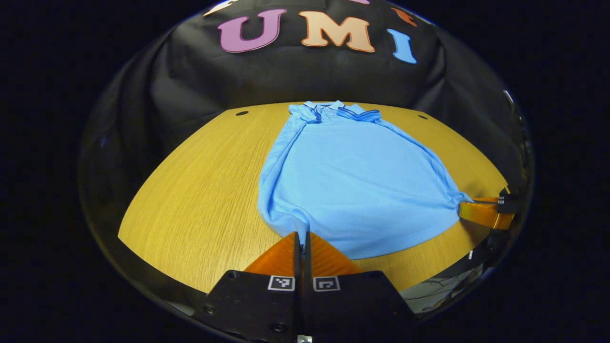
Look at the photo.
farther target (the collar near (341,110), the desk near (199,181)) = the collar
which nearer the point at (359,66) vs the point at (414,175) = the point at (414,175)
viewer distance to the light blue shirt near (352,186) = 204 millimetres
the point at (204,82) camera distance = 466 millimetres
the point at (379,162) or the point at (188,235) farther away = the point at (379,162)
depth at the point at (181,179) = 227 millimetres
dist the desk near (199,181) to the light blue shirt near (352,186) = 254 millimetres
